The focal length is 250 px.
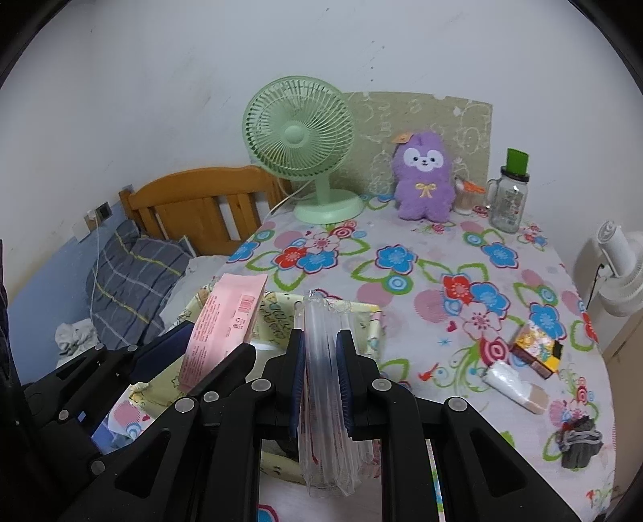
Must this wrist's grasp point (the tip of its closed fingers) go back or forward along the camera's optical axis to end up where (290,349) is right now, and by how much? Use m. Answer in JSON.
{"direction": "back", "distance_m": 0.025}

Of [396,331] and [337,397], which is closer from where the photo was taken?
[337,397]

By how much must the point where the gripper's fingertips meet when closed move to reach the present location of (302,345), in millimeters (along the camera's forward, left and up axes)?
(-15, 9, 3)

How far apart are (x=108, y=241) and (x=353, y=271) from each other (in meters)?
1.23

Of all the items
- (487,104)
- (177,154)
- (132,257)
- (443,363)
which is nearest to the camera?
(443,363)

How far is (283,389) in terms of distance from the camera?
0.08m

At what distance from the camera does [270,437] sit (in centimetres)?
6.6

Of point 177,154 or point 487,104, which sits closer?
point 487,104

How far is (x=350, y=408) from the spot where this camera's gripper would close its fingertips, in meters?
0.06

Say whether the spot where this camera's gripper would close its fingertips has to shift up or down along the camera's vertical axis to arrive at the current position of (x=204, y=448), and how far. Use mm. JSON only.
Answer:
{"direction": "down", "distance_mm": 21}

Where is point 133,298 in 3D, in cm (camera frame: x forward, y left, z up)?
(72.4, 68.6, -8.4)

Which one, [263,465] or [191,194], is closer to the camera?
[263,465]

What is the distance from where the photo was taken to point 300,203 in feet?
2.00

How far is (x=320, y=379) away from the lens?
0.12 meters

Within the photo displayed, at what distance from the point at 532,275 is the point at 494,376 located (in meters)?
0.26

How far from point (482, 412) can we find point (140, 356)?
0.31 meters

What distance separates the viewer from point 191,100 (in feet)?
1.92

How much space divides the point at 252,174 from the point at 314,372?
0.69m

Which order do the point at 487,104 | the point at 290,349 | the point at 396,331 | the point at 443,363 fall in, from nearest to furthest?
the point at 290,349 < the point at 443,363 < the point at 396,331 < the point at 487,104

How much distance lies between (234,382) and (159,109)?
3.326 ft

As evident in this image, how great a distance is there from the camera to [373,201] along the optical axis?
61.6 cm

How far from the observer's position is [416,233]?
476 millimetres

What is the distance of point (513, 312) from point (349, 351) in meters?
0.33

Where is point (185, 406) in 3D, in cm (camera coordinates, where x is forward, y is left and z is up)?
(6.4, 4.4, -4.3)

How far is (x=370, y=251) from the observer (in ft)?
1.46

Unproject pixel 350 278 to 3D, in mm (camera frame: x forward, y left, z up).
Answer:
(397, -49, -4)

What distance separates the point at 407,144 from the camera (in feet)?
1.62
